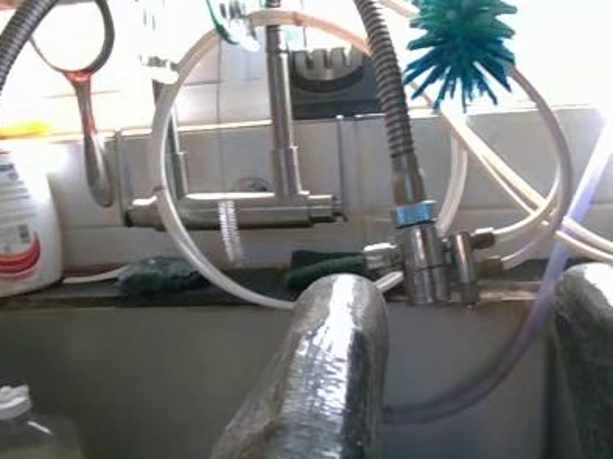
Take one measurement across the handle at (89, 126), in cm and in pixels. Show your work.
True size ≈ 12.0 cm
Edge pixels: (79, 71), (105, 206)
Size in pixels = √((105 - 79)² + (206 - 71)²) = 137 px
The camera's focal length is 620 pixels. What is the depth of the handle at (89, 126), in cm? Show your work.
Distance = focal length · true size / size in pixels = 620 · 12.0 / 137 = 54.3 cm
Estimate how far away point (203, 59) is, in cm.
51.0
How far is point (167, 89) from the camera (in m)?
0.483
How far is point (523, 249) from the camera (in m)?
0.334
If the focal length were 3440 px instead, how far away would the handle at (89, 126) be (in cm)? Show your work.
Distance = focal length · true size / size in pixels = 3440 · 12.0 / 137 = 301.3 cm
